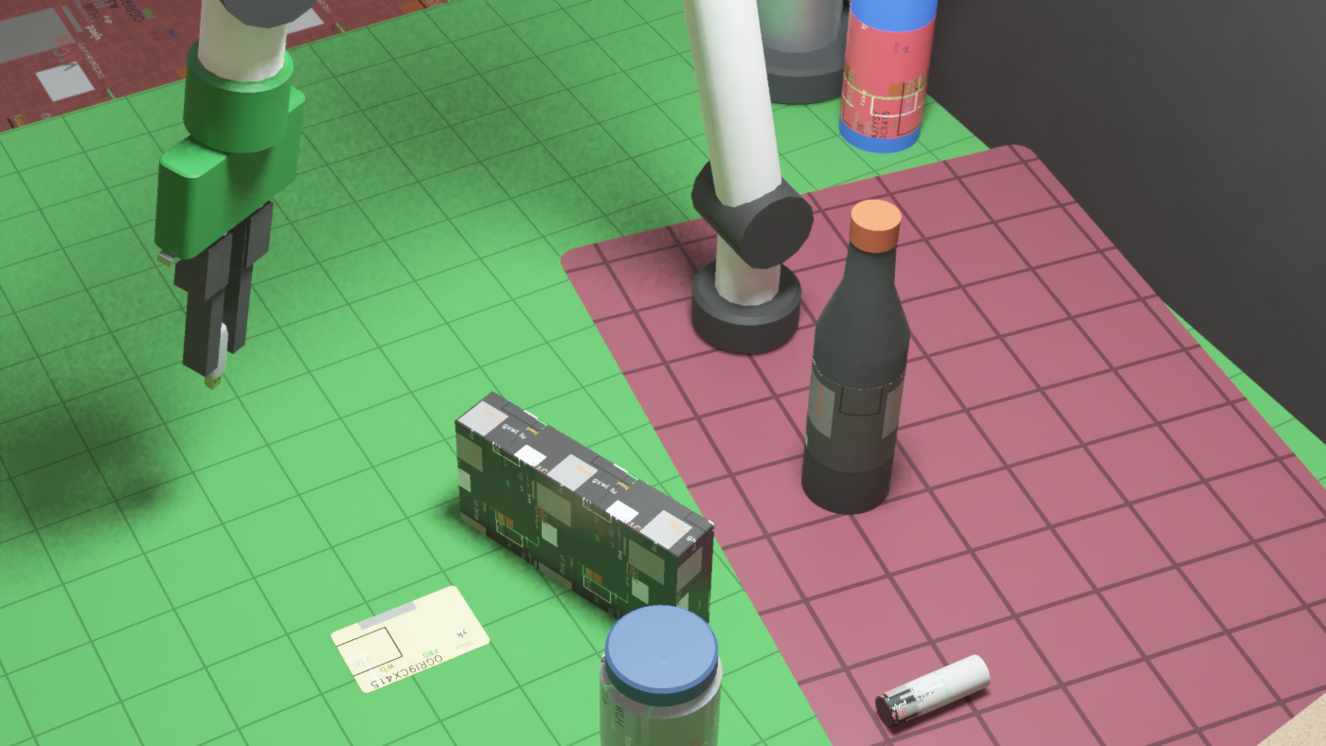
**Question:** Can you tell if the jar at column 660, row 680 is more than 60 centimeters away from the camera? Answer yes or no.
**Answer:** yes

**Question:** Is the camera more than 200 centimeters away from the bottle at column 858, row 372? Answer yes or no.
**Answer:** no

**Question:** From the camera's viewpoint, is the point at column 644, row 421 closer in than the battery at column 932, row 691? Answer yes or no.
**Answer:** no

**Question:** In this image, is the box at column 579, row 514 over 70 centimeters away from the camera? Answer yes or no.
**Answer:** yes

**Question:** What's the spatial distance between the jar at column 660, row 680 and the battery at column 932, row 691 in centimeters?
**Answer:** 23 centimeters

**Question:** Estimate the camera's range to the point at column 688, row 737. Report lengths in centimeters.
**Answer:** 113 centimeters

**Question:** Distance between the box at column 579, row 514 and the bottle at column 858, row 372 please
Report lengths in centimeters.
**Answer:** 20 centimeters

